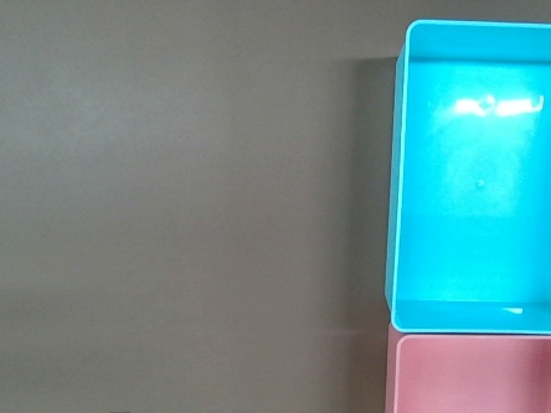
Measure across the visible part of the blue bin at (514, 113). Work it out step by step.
True size: about 32.4 cm
Edges: (506, 332), (521, 24)
Size in pixels = sqrt((521 - 506)^2 + (332 - 24)^2) = 308 px
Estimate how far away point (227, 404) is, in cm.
63.0
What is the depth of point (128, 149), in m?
0.582
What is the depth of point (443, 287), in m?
0.611
